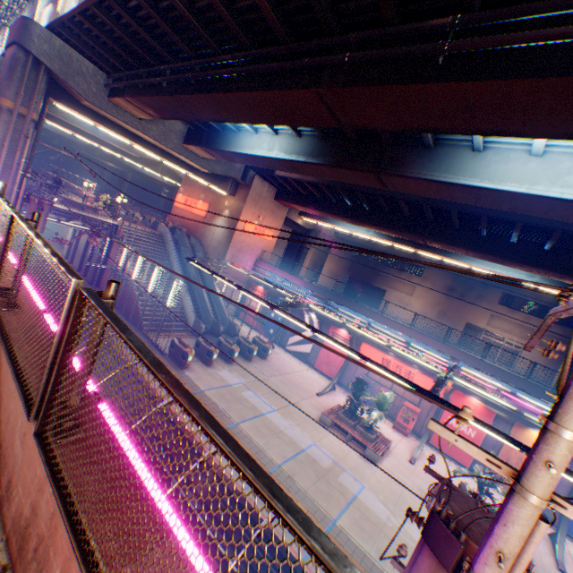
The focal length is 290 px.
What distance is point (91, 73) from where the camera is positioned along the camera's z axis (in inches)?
668

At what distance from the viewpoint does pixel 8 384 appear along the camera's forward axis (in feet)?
9.29

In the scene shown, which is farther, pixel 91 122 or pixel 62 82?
pixel 91 122

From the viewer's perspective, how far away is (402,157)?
1229 cm

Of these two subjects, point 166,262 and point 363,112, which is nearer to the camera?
point 363,112

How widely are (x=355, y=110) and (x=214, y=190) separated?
83.7ft

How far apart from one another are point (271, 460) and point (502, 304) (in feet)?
121

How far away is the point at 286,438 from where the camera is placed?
49.5ft

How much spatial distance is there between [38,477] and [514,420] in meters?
23.7

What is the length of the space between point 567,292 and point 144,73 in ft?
62.6

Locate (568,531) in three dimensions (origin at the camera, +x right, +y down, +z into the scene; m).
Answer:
(15.82, 13.72, 16.05)

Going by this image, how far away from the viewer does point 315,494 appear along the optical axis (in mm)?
12164

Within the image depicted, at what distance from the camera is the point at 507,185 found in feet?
32.9

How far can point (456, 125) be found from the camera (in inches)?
304

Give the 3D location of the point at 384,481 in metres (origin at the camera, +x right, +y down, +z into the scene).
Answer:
(5.06, 10.04, 14.77)

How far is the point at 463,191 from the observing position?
448 inches

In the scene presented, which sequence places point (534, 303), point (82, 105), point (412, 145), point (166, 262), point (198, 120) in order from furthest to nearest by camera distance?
point (534, 303)
point (166, 262)
point (82, 105)
point (198, 120)
point (412, 145)

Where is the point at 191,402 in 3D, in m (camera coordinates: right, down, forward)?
(-0.40, 0.49, 1.21)

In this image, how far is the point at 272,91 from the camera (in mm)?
9625

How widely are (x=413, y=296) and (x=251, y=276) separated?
31654 millimetres

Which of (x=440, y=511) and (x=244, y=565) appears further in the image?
(x=244, y=565)

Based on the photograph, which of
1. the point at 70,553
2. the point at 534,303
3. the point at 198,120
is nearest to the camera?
the point at 70,553

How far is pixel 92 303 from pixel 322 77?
9405 mm
